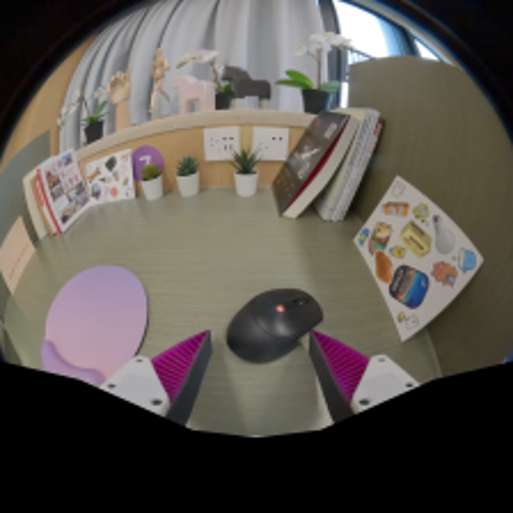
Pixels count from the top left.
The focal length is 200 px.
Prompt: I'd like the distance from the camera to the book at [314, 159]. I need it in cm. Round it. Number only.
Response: 33

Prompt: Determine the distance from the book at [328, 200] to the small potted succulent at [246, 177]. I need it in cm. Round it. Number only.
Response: 19

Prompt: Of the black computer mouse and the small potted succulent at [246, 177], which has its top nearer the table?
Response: black computer mouse

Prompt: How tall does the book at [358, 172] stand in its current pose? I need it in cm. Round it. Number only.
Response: 22

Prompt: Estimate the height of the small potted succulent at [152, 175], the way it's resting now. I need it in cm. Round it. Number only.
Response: 9

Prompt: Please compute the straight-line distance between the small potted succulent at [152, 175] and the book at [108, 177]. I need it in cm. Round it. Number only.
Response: 19

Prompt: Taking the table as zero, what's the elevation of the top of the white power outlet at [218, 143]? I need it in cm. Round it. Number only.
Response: 16

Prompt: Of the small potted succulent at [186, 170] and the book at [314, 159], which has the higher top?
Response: book

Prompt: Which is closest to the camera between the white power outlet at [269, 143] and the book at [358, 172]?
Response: book

